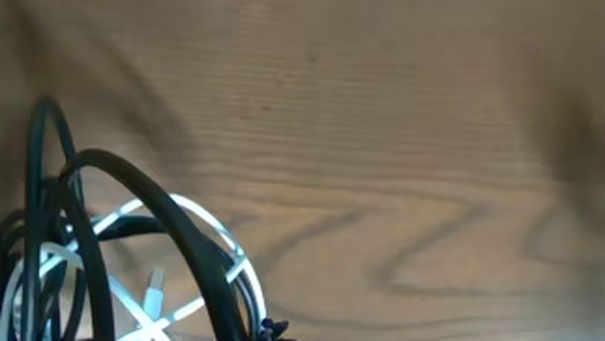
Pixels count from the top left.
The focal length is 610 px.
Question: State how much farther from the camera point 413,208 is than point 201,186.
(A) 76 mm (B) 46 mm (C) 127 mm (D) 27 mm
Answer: (A)

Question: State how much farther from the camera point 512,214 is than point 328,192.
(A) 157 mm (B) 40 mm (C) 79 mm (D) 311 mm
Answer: (C)

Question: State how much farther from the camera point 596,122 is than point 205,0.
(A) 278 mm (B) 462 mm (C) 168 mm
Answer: (C)

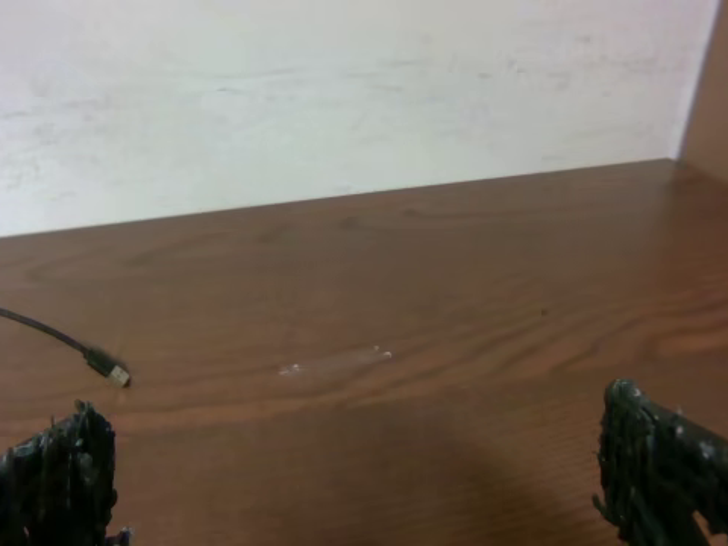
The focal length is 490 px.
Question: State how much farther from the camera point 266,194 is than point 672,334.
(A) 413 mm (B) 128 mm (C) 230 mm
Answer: (C)

